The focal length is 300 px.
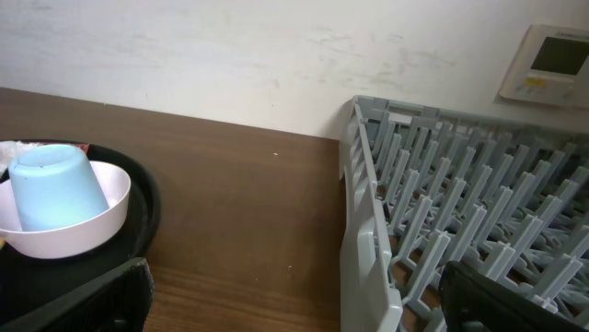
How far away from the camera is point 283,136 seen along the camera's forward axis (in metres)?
0.605

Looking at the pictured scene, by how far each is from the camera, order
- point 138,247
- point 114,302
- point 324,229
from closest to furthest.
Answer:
point 114,302
point 138,247
point 324,229

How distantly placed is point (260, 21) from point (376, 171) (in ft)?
1.100

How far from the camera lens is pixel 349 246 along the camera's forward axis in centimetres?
30.4

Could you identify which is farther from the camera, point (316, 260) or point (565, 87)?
point (565, 87)

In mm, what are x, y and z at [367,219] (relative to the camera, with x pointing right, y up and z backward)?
(68, -49, -267)

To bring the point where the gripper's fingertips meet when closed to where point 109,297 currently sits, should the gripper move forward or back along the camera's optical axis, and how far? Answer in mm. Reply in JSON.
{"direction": "back", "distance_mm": 21}

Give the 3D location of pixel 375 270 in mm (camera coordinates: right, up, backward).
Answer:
(59, -74, -210)

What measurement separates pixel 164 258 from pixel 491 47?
600 mm

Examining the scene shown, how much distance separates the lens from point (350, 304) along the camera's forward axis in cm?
25.3

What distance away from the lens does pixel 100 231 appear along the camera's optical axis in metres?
0.283

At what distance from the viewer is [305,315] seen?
271 millimetres

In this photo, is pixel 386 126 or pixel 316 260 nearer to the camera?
pixel 316 260

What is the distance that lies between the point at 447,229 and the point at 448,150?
0.188 metres

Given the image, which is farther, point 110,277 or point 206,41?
point 206,41

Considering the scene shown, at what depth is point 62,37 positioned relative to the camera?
0.575m

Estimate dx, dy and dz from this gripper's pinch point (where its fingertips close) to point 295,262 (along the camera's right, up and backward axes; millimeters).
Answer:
(5, -71, -229)

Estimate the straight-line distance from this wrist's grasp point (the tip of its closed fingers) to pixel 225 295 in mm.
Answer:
212

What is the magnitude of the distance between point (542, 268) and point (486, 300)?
392mm

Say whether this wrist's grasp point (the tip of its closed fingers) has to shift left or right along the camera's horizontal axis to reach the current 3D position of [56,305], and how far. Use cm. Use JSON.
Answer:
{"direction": "left", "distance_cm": 5.0}

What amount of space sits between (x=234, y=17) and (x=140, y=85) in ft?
0.793

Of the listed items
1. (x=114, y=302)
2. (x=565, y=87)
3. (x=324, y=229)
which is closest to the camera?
(x=114, y=302)

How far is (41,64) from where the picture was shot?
1.980 ft

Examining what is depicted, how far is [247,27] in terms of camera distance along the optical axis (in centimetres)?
53.6

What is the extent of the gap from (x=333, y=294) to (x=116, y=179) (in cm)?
25.7

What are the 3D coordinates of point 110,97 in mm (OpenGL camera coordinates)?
(-381, 142, -624)

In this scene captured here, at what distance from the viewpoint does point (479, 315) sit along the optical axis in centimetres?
7.6
